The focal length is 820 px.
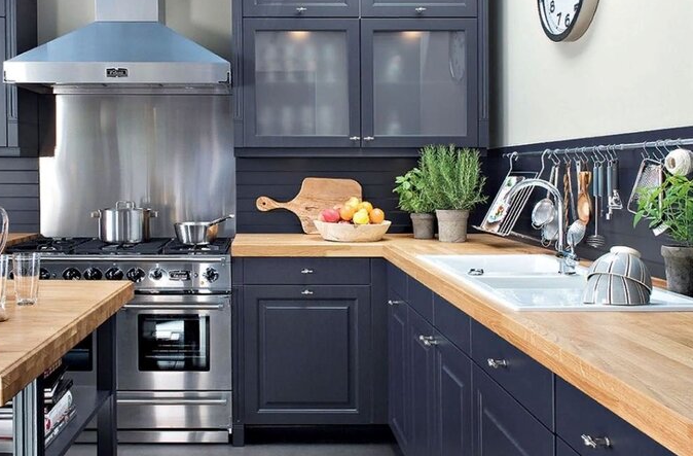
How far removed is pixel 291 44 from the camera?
13.4 feet

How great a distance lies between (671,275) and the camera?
7.14ft

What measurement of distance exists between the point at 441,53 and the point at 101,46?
1.67 metres

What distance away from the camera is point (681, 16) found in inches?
93.4

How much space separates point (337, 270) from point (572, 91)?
4.30 ft

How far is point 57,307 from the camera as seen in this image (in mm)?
1911

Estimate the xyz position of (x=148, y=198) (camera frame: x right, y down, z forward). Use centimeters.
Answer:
(-110, -17, 451)

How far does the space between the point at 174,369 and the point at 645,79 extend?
2.39m

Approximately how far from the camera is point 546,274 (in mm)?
2782

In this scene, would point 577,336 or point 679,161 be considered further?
point 679,161

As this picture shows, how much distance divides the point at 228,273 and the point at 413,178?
109 centimetres

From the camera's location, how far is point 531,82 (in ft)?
12.2

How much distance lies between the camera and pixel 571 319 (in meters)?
1.82

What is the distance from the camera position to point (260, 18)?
13.3 ft

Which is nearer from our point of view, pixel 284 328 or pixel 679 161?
pixel 679 161

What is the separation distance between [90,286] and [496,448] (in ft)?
3.89

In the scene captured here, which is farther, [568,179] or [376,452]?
[376,452]

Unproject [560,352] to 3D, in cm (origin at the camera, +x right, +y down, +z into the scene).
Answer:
(39, 22, 152)

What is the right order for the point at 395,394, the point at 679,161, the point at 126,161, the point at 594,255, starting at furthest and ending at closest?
the point at 126,161 → the point at 395,394 → the point at 594,255 → the point at 679,161

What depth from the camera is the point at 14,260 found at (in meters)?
1.94

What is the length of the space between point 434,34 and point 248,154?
1107mm

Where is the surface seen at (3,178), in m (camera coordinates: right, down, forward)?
(-1.91, -0.27, 4.45)

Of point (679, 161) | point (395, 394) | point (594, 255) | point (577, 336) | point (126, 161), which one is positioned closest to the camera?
point (577, 336)
